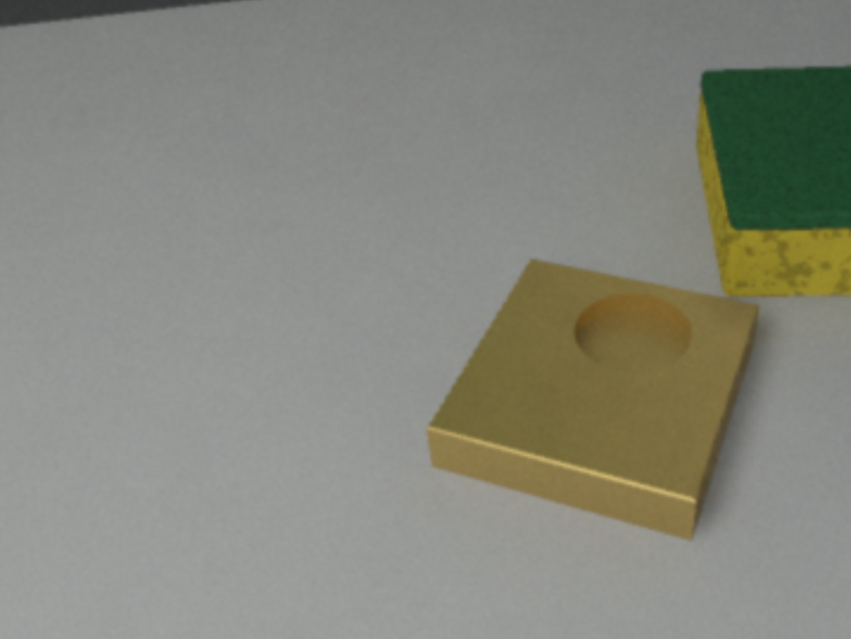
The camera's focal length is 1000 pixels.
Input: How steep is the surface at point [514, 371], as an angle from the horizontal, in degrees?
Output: 0
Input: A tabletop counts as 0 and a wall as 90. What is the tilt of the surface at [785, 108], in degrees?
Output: 0
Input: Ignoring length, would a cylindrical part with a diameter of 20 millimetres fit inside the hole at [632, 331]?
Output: yes
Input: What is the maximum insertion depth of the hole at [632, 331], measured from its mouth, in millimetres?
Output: 7
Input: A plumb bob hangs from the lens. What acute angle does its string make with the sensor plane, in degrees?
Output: 41
